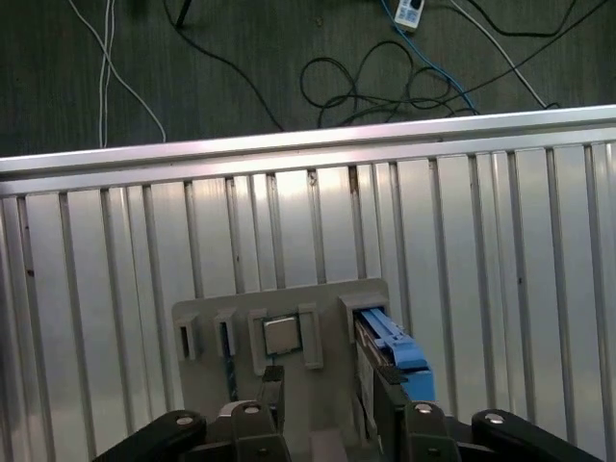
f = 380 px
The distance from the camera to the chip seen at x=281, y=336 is 356 millimetres.
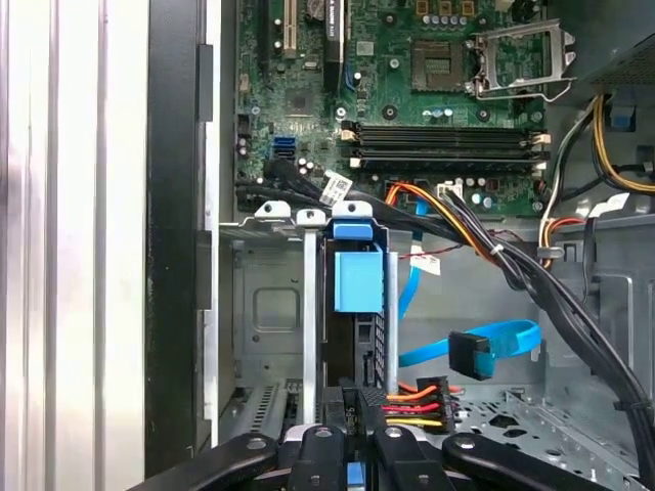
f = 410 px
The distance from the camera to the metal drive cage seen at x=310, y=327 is 178 millimetres.
